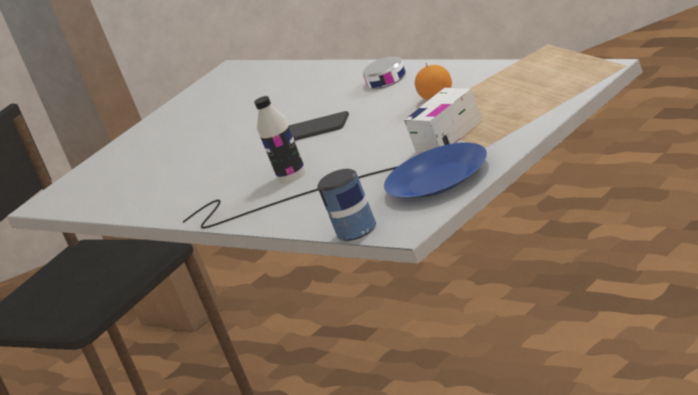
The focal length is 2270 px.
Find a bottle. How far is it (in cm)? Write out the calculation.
Pixel: (278, 142)
Opposite edges: (260, 97), (293, 180)
Span in pixels = sqrt((293 - 260)^2 + (180 - 97)^2) = 89 px
Real span: about 17.5 cm
Distance from the camera = focal length * real span / span in pixels = 2270 * 17.5 / 89 = 446.3 cm
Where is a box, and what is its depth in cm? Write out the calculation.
Pixel: (443, 119)
Opposite edges: (408, 131), (476, 105)
Span in pixels = sqrt((476 - 408)^2 + (131 - 105)^2) = 73 px
Real span: about 14.0 cm
Distance from the camera = focal length * real span / span in pixels = 2270 * 14.0 / 73 = 435.3 cm
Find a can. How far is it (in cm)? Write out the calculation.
Pixel: (346, 204)
Opposite edges: (333, 171), (359, 237)
Span in pixels = sqrt((359 - 333)^2 + (237 - 171)^2) = 71 px
Real span: about 12.5 cm
Distance from the camera = focal length * real span / span in pixels = 2270 * 12.5 / 71 = 399.6 cm
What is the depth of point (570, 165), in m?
6.13
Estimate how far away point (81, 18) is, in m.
5.72
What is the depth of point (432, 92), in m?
4.42
